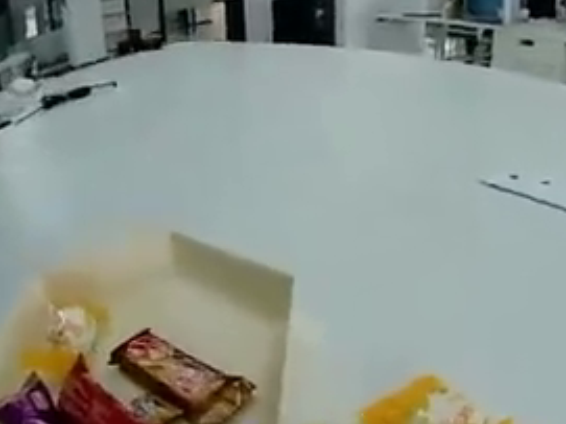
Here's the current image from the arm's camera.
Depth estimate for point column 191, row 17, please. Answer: Somewhere near 6.180 m.
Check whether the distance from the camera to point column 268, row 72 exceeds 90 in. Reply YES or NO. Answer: NO
